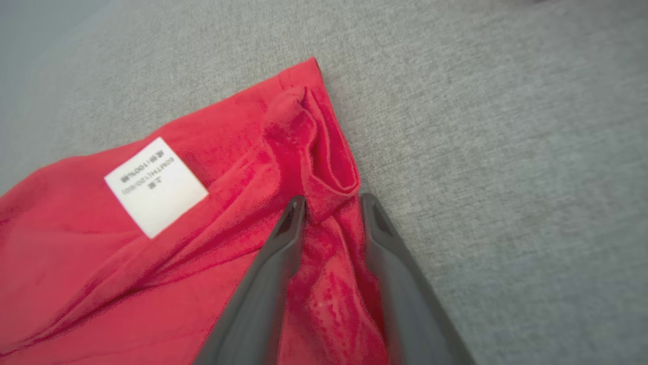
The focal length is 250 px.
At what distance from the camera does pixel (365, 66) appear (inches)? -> 4.1 inches
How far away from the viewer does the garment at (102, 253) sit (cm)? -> 12.2 centimeters
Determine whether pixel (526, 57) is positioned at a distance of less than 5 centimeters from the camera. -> No
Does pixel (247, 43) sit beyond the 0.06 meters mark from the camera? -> Yes
